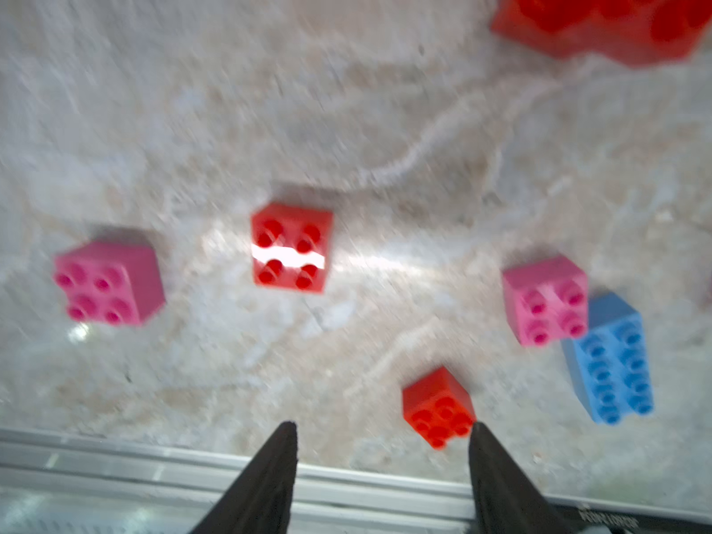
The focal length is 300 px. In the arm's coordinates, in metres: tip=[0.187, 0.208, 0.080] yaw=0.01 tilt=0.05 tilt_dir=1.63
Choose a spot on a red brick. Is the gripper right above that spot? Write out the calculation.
Red brick: at (603, 28)
Where the gripper would land: (390, 310)
Error right in the picture ≈ 0.063 m
Error up in the picture ≈ 0.109 m
Picture right, in the arm's axes = (cos(yaw), sin(yaw)) = (cos(0.01), sin(0.01)) = (1.000, 0.010)
Picture up, in the arm's axes = (-sin(yaw), cos(yaw)) = (-0.010, 1.000)
Move = error right × picture right + error up × picture up = 0.063 × (1.000, 0.010) + 0.109 × (-0.010, 1.000) = (0.062, 0.110) m
Goal = tip + move = (0.187, 0.208) + (0.062, 0.110) = (0.249, 0.318) m
Length of the move = √(0.062² + 0.110²) = 0.126 m
Lined up (within 0.02 m)? 0.126 ≥ 0.02, so no
